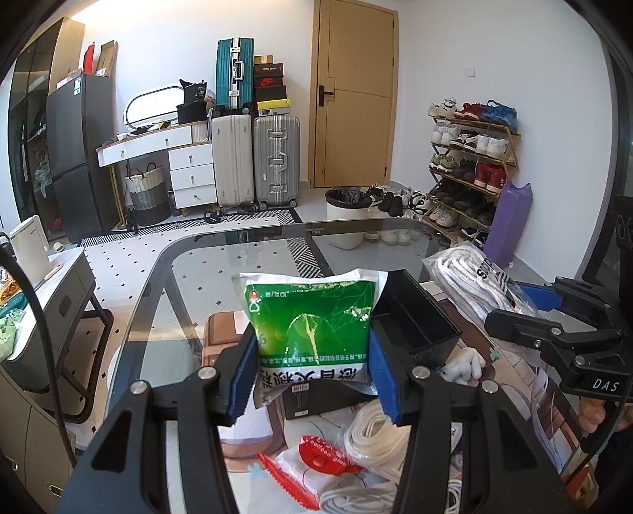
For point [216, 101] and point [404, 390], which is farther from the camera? Point [216, 101].
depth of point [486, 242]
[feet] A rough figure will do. Around 4 ft.
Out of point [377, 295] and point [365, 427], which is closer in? Point [377, 295].
